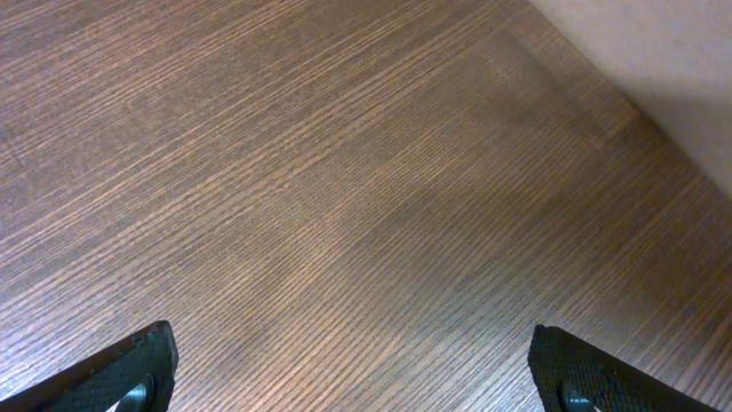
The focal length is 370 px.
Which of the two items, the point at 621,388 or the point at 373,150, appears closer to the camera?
the point at 621,388

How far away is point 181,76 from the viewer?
21.6cm

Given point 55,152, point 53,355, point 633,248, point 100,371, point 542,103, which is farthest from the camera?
point 542,103

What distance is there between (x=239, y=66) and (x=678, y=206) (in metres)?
0.292

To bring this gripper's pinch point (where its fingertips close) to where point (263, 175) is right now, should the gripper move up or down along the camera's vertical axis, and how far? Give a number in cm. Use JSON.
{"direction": "up", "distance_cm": 5.1}

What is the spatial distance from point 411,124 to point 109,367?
195mm

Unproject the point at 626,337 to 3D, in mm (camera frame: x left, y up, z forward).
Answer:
(-150, -75, 209)

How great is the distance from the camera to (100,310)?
0.177m

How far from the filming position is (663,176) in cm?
24.3

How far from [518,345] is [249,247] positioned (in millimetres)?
153

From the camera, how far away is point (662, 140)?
0.823 feet

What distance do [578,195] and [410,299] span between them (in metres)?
0.127

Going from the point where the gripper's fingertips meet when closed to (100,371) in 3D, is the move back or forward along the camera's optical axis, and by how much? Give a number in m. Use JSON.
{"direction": "back", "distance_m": 0.029}

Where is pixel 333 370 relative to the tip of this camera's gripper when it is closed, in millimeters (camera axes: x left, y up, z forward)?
(14, -47, 89)

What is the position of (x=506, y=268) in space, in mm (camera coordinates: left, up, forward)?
(-82, -36, 211)

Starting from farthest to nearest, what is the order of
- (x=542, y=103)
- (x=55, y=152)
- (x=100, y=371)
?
(x=542, y=103)
(x=55, y=152)
(x=100, y=371)

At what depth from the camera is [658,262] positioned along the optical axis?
0.225m

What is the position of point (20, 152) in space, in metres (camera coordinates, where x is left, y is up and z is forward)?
(0.179, 0.027, 0.192)

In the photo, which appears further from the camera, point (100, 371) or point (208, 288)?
point (208, 288)

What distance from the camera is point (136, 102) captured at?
0.208 metres

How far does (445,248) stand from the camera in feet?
0.686

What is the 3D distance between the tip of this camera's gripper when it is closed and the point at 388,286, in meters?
0.106

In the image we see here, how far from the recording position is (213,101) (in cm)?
21.5

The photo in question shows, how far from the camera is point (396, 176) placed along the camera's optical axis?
217mm

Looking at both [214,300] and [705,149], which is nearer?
[214,300]

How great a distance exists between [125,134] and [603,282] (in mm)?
285

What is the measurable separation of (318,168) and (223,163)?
52 mm
